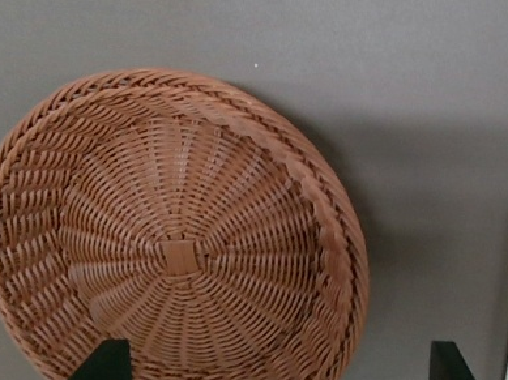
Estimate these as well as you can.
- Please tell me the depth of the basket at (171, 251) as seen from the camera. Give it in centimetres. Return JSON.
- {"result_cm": 39.9}
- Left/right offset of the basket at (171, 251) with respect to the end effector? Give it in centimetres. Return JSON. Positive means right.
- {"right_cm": -10.5}
